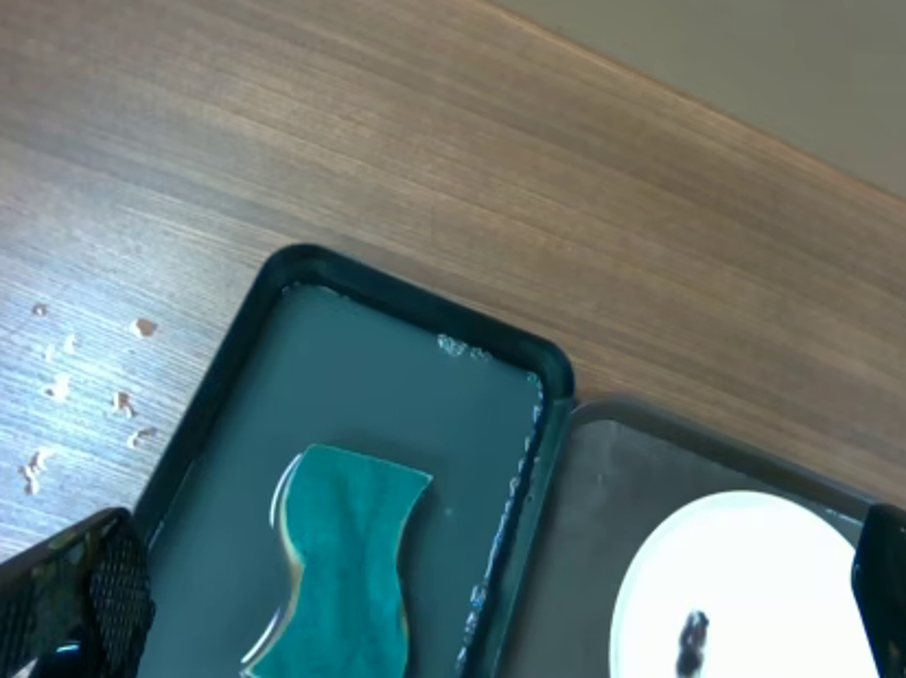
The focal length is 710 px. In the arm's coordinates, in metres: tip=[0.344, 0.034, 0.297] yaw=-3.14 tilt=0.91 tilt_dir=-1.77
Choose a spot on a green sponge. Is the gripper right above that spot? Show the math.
Green sponge: at (338, 644)
Going straight down, the gripper lands at: (354, 594)
Offset right in the picture: about -0.006 m
Offset up in the picture: about -0.022 m
Picture right, in the arm's axes = (cos(yaw), sin(yaw)) = (cos(-3.14), sin(-3.14)) = (-1.000, -0.002)
Picture up, in the arm's axes = (-sin(yaw), cos(yaw)) = (0.002, -1.000)
Move = offset right * picture right + offset up * picture up = -0.006 * (-1.000, -0.002) + (-0.022) * (0.002, -1.000) = (0.006, 0.022) m
Target = tip + move = (0.344, 0.034) + (0.006, 0.022) = (0.350, 0.056) m
Distance to move = sqrt(0.006^2 + 0.022^2) = 0.023 m
Lined up (within 0.02 m)? 0.023 >= 0.02, so no
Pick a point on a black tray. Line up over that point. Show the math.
Black tray: at (342, 337)
Going straight down, the gripper lands at: (354, 594)
Offset right in the picture: about -0.019 m
Offset up in the picture: about 0.140 m
Picture right, in the arm's axes = (cos(yaw), sin(yaw)) = (cos(-3.14), sin(-3.14)) = (-1.000, -0.002)
Picture up, in the arm's axes = (-sin(yaw), cos(yaw)) = (0.002, -1.000)
Move = offset right * picture right + offset up * picture up = -0.019 * (-1.000, -0.002) + 0.140 * (0.002, -1.000) = (0.019, -0.140) m
Target = tip + move = (0.344, 0.034) + (0.019, -0.140) = (0.363, -0.106) m
Distance to move = sqrt(0.019^2 + (-0.140)^2) = 0.141 m
Lined up to begin with (within 0.02 m)? 0.141 >= 0.02, so no
